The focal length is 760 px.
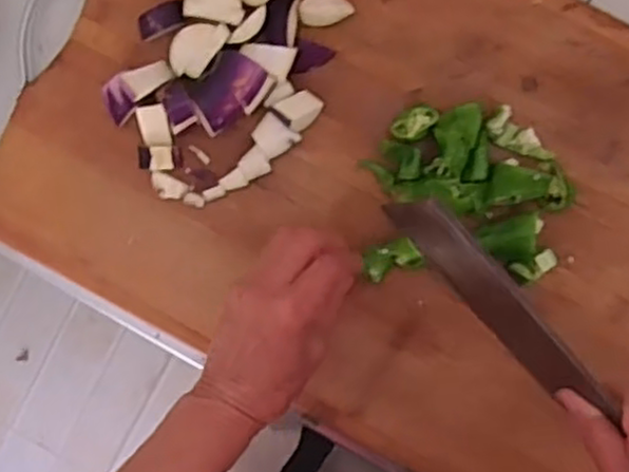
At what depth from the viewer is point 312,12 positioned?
0.491m

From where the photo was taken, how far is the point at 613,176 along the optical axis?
510 mm

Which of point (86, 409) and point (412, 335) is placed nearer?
point (412, 335)

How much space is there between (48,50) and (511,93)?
1.050 ft

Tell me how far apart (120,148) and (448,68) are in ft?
0.737

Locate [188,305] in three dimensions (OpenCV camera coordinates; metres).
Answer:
(-0.089, 0.049, 0.523)

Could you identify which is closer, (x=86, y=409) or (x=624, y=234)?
(x=624, y=234)

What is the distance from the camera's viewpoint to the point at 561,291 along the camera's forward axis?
516 millimetres

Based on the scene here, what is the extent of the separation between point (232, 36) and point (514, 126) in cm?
19.0

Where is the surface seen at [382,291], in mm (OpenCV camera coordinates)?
(45, 38, 516)

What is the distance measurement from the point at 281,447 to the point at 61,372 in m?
0.764

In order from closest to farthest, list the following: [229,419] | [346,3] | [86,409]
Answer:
1. [229,419]
2. [346,3]
3. [86,409]

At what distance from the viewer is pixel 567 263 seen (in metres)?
0.511

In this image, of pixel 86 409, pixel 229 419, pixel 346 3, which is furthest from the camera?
pixel 86 409

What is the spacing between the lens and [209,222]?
515mm

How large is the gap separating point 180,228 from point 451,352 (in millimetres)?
201

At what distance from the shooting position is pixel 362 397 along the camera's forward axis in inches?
20.57

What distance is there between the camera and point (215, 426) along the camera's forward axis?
0.414m

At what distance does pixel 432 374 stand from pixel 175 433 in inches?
7.41

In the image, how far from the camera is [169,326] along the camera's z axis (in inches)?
20.85

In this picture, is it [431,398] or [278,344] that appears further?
[431,398]

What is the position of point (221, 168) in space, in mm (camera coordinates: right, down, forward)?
(-64, -46, 511)

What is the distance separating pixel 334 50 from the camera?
50.4 centimetres
